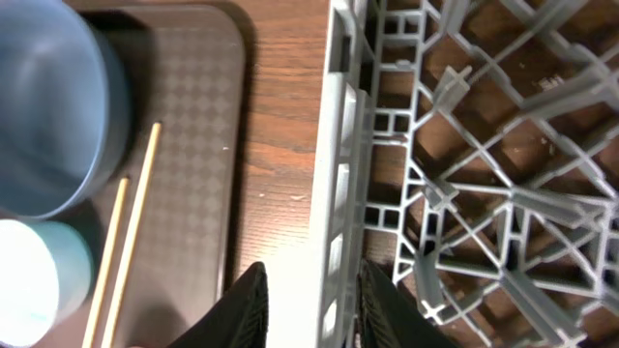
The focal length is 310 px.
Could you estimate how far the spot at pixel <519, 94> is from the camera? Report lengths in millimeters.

I'd say 205 mm.

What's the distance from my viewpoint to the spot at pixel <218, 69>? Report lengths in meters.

0.274 m from the camera.

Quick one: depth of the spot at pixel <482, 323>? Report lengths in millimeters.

It's about 219 mm away.

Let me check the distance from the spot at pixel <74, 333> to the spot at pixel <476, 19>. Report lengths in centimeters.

Straight line: 48.0 cm.

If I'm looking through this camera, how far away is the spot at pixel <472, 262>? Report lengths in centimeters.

The camera is 21.1 cm from the spot at pixel <472, 262>.

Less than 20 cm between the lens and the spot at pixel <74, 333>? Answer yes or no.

No.

